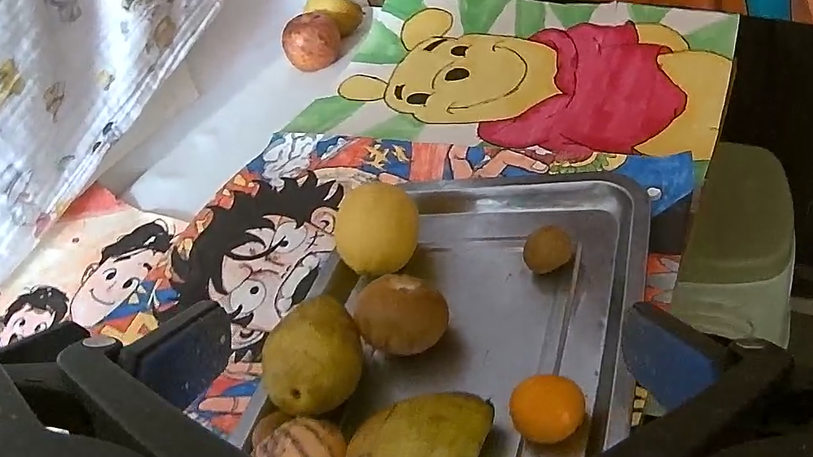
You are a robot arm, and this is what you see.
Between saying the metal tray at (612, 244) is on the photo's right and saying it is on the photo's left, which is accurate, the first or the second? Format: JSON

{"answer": "the first"}

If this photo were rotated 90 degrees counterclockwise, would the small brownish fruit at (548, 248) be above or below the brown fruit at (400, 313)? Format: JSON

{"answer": "above"}

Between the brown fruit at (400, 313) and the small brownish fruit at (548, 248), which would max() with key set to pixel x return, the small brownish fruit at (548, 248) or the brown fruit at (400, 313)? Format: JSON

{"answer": "the small brownish fruit"}

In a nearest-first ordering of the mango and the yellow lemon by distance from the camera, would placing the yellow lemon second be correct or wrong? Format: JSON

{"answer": "correct"}

